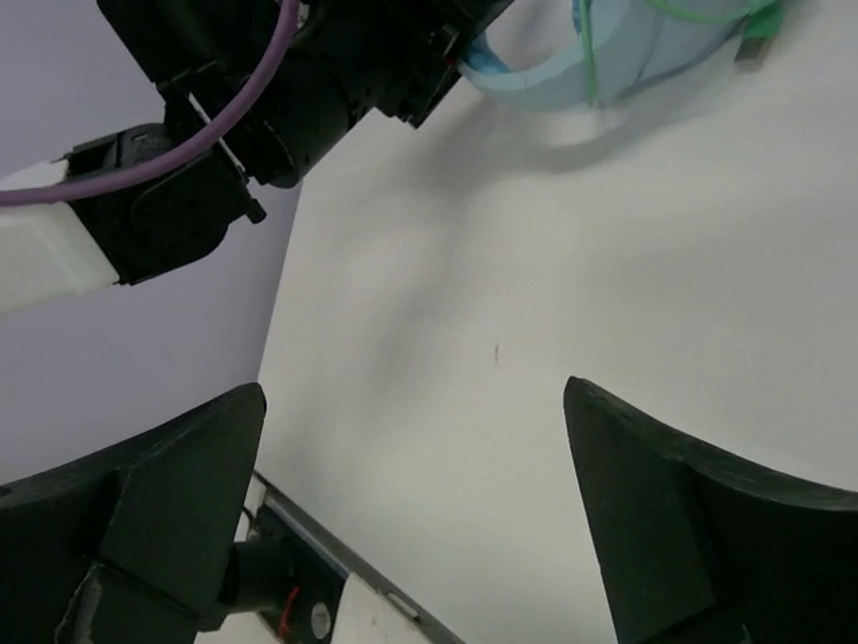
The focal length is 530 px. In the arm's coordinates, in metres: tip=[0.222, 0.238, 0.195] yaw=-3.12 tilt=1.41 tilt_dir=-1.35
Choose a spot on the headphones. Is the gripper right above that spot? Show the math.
Headphones: pixel (636, 43)
Where the gripper would land: (706, 461)
Offset right in the picture ≈ 0.038 m (measured parallel to the ground, though from here the point appears left of the landing spot)
Offset up in the picture ≈ 0.200 m
Picture right, in the arm's axes = (cos(yaw), sin(yaw)) = (cos(-3.12), sin(-3.12)) = (-1.000, -0.022)
Picture up, in the arm's axes = (-sin(yaw), cos(yaw)) = (0.022, -1.000)
Move = offset right × picture right + offset up × picture up = 0.038 × (-1.000, -0.022) + 0.200 × (0.022, -1.000) = (-0.034, -0.201) m
Target = tip + move = (0.222, 0.238) + (-0.034, -0.201) = (0.188, 0.037) m
Distance to move = √((-0.034)² + (-0.201)²) = 0.204 m
Lined up (within 0.02 m)? 0.204 ≥ 0.02, so no
